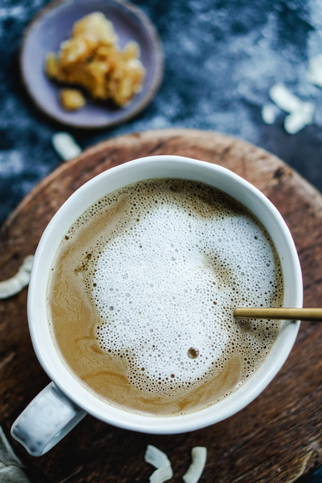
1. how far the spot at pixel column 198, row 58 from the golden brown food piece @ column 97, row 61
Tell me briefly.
~0.056 meters
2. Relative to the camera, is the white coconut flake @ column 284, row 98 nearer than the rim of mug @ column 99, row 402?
no
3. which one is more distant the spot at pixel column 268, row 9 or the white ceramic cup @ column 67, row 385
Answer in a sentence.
The spot at pixel column 268, row 9 is the farther one.
